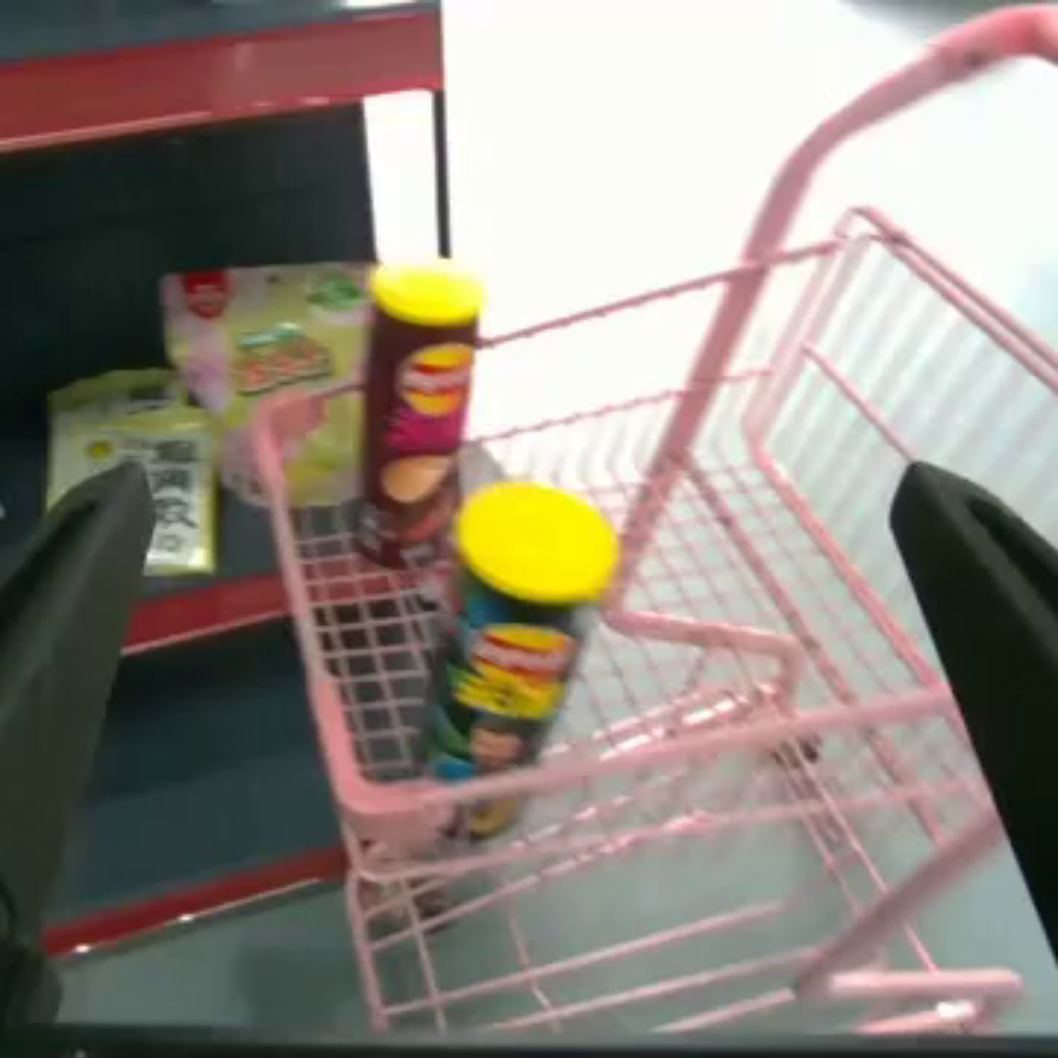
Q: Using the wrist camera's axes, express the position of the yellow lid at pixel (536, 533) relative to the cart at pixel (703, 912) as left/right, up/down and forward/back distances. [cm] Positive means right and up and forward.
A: -25.2, 41.9, -66.9
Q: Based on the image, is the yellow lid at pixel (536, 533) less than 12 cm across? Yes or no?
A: yes
